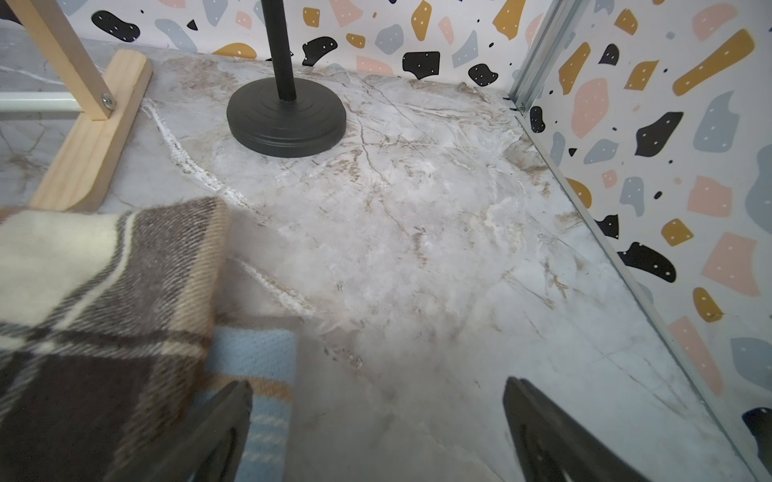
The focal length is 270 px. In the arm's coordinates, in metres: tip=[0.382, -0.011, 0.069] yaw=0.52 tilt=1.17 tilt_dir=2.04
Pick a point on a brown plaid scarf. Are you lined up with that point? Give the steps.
Brown plaid scarf: at (108, 280)
Going straight down, the gripper lands at: (368, 420)
Gap right in the image ≈ -0.128 m
Gap up in the image ≈ 0.044 m
Image right, in the arm's axes = (cos(yaw), sin(yaw)) = (cos(0.52), sin(0.52)) = (0.868, 0.497)
Image up, in the arm's axes = (-sin(yaw), cos(yaw)) = (-0.497, 0.868)
Move = gap right × image right + gap up × image up = -0.128 × (0.868, 0.497) + 0.044 × (-0.497, 0.868) = (-0.133, -0.025) m
Goal = tip + move = (0.382, -0.011) + (-0.133, -0.025) = (0.249, -0.036) m
Length of the move = √((-0.133)² + (-0.025)²) = 0.135 m
Lined up (within 0.02 m)? 0.135 ≥ 0.02, so no
